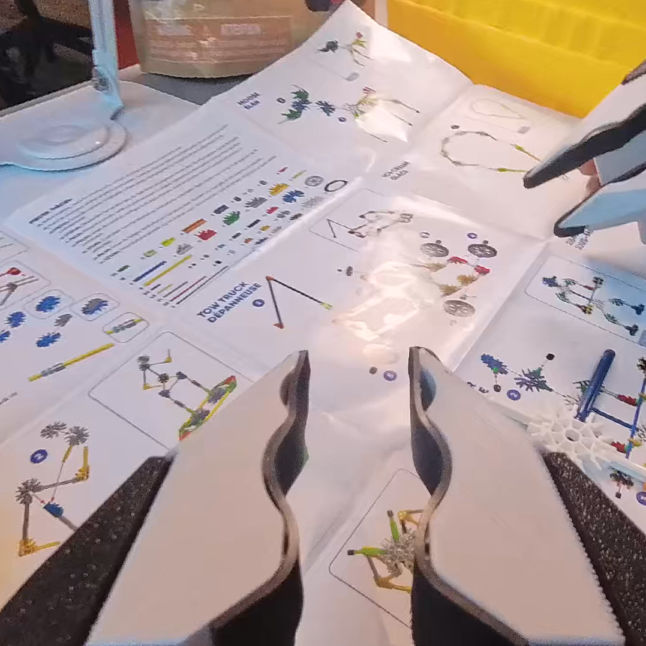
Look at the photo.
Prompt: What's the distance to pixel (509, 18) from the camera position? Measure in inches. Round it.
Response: 18in

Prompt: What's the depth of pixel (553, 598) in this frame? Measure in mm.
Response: 60mm

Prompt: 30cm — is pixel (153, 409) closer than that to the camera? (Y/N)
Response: Y

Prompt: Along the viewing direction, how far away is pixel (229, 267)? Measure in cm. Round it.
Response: 31cm

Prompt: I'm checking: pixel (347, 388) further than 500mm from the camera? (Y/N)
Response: N

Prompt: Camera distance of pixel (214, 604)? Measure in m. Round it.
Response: 0.06m

